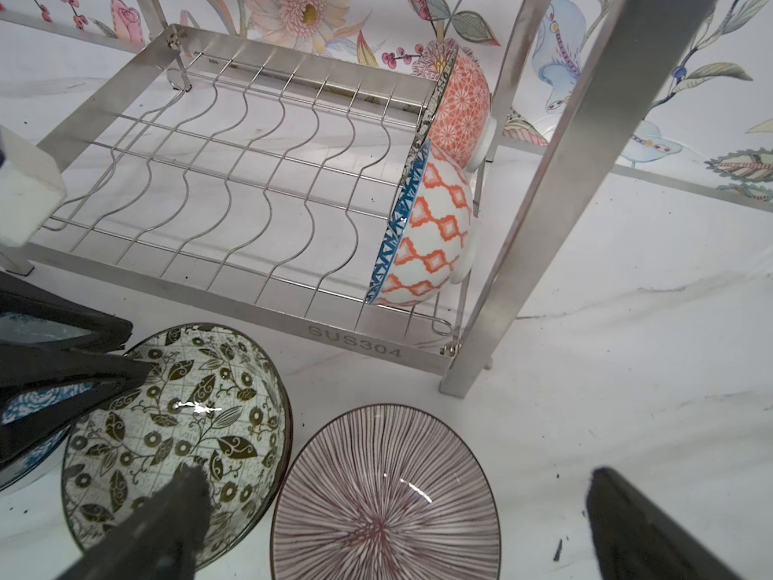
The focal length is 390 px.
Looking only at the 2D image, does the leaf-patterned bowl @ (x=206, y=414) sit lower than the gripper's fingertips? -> no
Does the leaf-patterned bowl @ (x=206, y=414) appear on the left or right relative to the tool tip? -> left
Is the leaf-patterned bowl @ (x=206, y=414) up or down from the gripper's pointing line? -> down
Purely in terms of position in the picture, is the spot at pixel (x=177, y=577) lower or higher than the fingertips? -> lower
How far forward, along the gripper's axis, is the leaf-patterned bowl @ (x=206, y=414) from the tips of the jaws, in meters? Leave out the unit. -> 0.128
